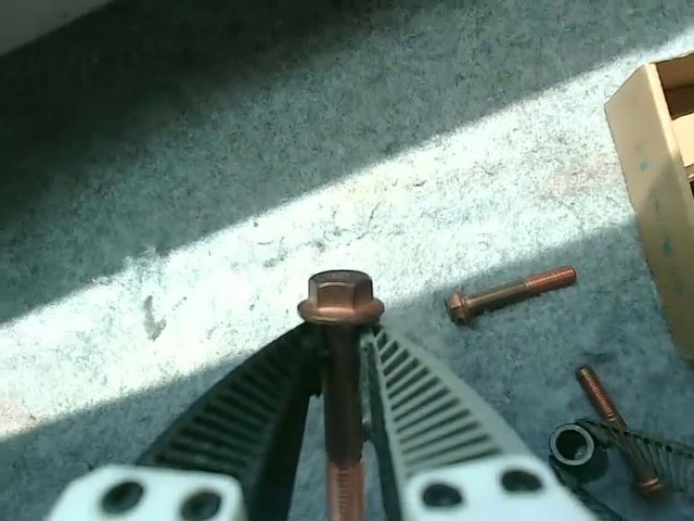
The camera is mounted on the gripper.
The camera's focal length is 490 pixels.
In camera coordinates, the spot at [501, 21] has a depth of 30 centimetres.
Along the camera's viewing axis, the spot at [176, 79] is 33 centimetres out.
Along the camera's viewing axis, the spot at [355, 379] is 12 centimetres out.
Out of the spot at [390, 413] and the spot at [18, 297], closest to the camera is the spot at [390, 413].
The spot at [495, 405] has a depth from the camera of 28 centimetres.
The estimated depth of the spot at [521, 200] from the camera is 29 centimetres.
